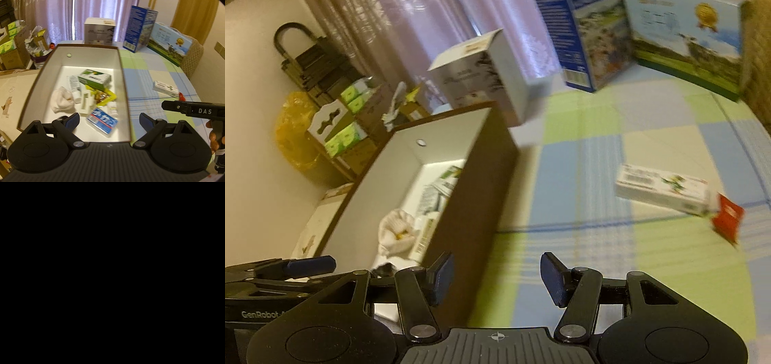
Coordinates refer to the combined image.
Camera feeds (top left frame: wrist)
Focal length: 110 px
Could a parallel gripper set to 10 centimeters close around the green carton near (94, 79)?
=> Yes
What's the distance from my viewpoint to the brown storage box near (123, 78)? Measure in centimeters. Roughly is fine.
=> I'd say 28 centimeters.
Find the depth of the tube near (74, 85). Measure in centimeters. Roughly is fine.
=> Roughly 37 centimeters from the viewpoint.
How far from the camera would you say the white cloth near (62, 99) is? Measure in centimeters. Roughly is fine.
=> Roughly 28 centimeters.
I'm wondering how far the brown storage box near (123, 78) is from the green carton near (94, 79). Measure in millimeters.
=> That's roughly 112 millimeters.
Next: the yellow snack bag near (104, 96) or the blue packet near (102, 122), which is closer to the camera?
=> The blue packet is the nearer one.
